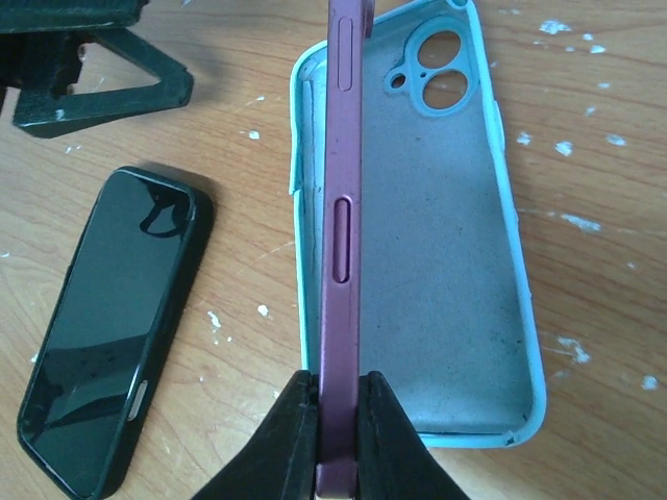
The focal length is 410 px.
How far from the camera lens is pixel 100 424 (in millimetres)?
183

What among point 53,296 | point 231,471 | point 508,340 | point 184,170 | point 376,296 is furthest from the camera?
point 53,296

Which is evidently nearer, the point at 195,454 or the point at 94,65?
the point at 195,454

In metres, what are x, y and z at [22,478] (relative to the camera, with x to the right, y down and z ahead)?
(-0.166, 0.123, 0.216)

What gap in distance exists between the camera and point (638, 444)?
106mm

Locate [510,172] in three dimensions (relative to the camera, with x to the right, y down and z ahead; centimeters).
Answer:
(5.8, -2.5, 13.3)

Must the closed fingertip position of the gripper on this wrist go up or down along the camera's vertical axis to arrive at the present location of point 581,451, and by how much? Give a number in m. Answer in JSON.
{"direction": "down", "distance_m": 0.024}

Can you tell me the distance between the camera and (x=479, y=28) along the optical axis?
0.444ft

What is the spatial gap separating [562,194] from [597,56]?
0.05 meters

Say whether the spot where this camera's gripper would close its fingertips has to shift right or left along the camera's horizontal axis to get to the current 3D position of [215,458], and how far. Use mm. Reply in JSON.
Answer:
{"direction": "left", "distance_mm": 49}

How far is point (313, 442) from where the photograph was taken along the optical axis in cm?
6.8

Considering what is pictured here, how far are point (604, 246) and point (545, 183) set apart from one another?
0.083ft

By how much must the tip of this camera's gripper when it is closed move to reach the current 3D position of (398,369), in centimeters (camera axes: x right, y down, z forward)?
(2.0, 0.7, 3.9)

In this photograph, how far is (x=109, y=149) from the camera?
235 millimetres

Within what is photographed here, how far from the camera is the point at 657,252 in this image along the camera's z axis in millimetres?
112

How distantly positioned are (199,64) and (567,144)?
0.588 ft

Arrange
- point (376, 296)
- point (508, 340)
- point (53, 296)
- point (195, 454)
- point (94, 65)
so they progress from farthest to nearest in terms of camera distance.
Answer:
point (94, 65), point (53, 296), point (195, 454), point (376, 296), point (508, 340)

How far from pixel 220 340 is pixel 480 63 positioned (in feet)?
0.48

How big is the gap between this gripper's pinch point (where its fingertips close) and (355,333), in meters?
0.02

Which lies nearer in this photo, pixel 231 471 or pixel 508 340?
pixel 231 471

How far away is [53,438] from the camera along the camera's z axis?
0.637ft

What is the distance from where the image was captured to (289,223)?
16.9cm

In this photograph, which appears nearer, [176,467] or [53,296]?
[176,467]

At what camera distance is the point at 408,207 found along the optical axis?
0.468 ft

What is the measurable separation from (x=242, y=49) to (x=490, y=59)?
12.0 centimetres

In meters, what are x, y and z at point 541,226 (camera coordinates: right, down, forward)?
(0.065, -0.007, 0.126)

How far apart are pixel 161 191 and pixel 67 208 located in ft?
0.31
